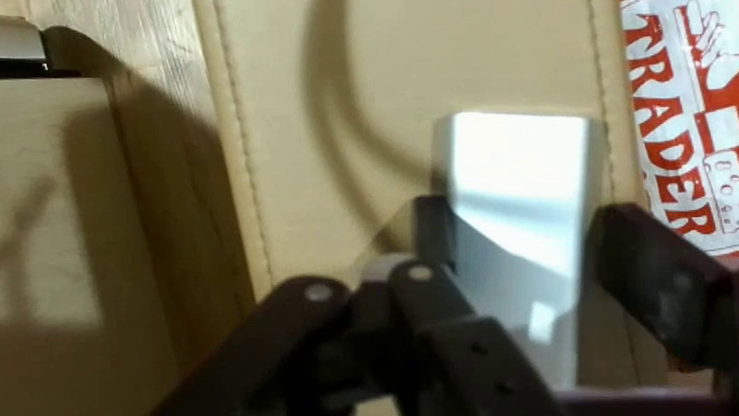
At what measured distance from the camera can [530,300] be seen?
155 millimetres

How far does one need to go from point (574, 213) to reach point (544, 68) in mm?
35

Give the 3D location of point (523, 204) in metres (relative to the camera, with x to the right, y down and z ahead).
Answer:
(0.035, -0.001, 0.152)

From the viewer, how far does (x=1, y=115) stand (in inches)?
28.24

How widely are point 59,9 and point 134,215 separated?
11.09 inches

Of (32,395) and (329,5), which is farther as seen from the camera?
(32,395)

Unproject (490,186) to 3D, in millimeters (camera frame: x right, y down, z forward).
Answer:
(28, -5, 154)

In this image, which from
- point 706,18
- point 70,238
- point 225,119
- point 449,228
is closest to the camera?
point 449,228

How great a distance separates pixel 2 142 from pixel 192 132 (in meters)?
0.234

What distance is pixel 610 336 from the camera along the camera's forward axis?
16.3cm

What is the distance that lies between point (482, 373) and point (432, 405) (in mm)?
16

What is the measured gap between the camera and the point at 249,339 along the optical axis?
0.108 meters

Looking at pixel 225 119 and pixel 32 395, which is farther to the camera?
pixel 32 395

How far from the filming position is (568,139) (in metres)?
0.147

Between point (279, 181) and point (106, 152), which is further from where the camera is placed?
point (106, 152)

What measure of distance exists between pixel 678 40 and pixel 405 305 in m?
0.288

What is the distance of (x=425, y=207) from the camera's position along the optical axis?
0.159 m

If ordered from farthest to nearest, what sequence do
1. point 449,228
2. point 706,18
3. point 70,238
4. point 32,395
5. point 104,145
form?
point 104,145 → point 70,238 → point 32,395 → point 706,18 → point 449,228

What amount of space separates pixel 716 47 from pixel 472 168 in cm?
24.6

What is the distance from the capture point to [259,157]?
0.172 m

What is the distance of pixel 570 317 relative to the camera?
15.3 cm

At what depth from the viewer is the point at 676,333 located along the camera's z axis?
0.427 ft

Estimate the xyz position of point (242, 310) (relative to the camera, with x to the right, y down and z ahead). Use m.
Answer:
(-0.168, 0.136, 0.930)
